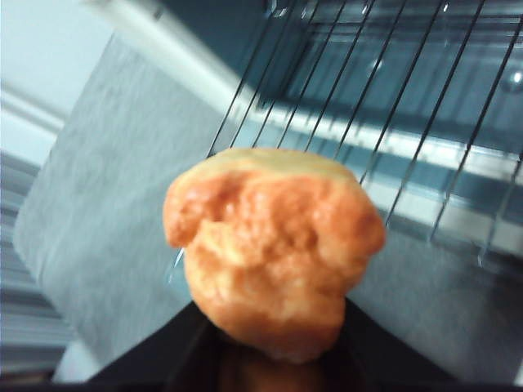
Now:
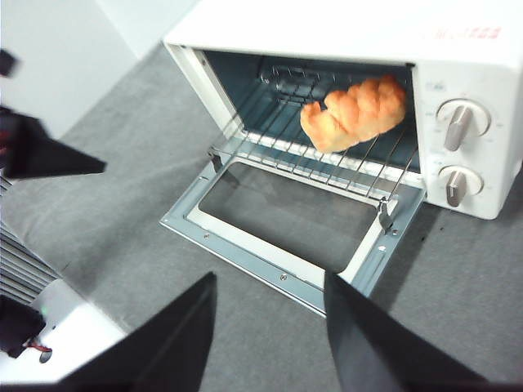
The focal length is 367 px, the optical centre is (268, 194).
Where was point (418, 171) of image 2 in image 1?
out of view
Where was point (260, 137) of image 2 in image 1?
[289, 116]
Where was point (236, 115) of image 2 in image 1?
[242, 86]
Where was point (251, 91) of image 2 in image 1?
[260, 38]
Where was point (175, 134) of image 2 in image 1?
[176, 114]
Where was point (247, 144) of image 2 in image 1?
[269, 131]
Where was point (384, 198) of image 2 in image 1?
out of view
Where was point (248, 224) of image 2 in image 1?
hidden
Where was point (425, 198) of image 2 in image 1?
out of view
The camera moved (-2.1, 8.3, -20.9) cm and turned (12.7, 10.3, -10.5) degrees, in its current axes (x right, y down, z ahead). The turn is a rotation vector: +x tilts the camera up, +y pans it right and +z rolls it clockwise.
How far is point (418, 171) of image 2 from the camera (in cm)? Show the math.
Same point in image 1: out of view, so can't triangulate
Depth ≈ 36.5 cm
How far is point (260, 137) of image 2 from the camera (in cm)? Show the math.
Same point in image 1: (289, 116)
Lens distortion: small
Corrected for the turn = (289, 116) rotated by (-12.7, -10.3, 10.5) degrees = (229, 197)
Shift in y = 197 - 137 = 60 px
Pixels from centre = 197 - 194 = 3 px
Depth = (focal length × move down - pixels from centre × move ahead) / shift = (367 × 8.3 - 3 × (-20.9)) / 60 = (3046.1 - (-62.7)) / 60 = 3108.8 / 60 = 51.8 cm
